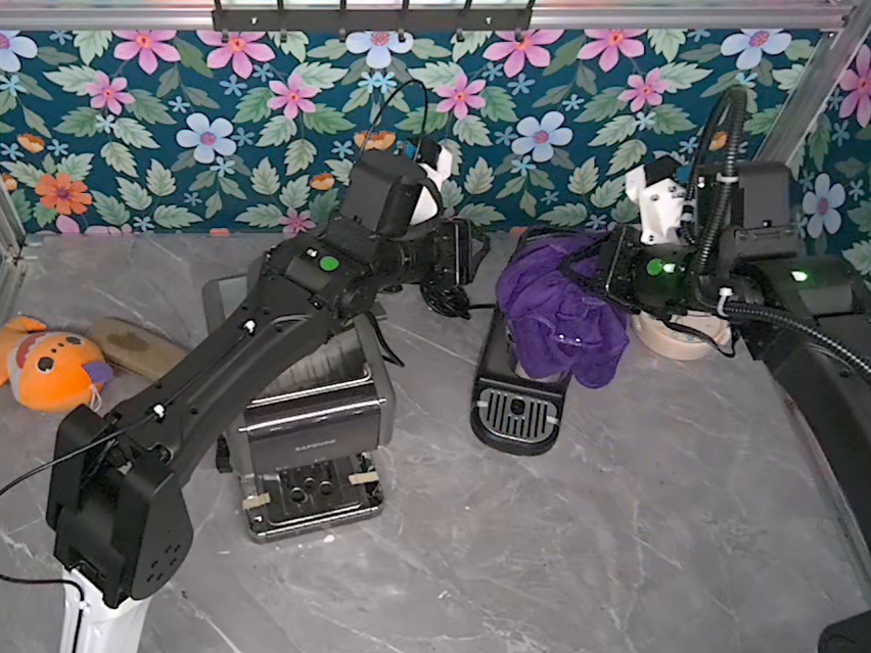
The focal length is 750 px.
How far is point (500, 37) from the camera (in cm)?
99.8
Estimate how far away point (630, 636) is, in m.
0.839
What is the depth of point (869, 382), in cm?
47.8
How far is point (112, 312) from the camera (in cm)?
114.2
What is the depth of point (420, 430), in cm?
100.5
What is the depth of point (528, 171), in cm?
116.7
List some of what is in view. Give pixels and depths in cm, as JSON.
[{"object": "orange plush toy", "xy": [56, 371], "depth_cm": 95.6}, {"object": "black hook rail", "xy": [407, 18], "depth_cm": 93.3}]
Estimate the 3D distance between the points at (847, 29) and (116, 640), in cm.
109.2
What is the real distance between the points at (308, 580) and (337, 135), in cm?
62.8
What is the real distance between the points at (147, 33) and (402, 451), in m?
0.644
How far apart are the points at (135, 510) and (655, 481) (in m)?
0.723
